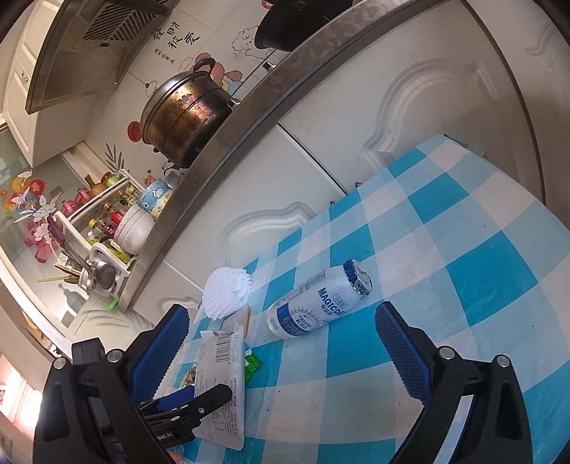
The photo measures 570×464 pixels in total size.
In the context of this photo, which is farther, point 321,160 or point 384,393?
point 321,160

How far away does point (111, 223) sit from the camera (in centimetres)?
65.8

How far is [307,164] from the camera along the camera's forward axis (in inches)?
13.69

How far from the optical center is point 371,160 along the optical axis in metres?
0.327

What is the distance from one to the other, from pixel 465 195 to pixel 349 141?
7.68 inches

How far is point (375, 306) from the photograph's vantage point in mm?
172

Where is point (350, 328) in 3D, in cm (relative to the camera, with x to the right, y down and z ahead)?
(5.5, 8.0, 17.5)

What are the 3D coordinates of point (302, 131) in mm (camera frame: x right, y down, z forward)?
(26, -149, 319)

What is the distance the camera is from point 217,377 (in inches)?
8.05

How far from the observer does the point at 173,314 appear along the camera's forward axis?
9.0cm

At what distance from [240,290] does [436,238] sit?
0.906ft

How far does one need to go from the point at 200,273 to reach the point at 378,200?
424 mm

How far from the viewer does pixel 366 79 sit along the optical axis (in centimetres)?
25.9

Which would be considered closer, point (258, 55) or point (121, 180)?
point (258, 55)

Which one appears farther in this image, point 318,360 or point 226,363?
point 226,363

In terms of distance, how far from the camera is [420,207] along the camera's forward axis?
0.206 metres
